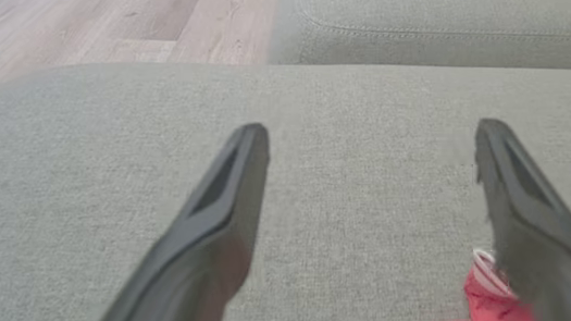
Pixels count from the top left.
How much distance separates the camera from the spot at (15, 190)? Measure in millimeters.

Its depth is about 332 millimeters.

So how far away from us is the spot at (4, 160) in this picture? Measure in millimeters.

Somewhere near 359 millimeters.

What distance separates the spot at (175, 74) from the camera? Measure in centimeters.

Its depth is about 44.7 centimeters.

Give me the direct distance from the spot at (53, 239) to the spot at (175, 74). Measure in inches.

Around 7.4 inches, point to point.

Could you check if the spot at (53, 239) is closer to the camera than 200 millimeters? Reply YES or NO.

NO

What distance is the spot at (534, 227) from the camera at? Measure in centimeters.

Estimated at 7.4 centimeters.

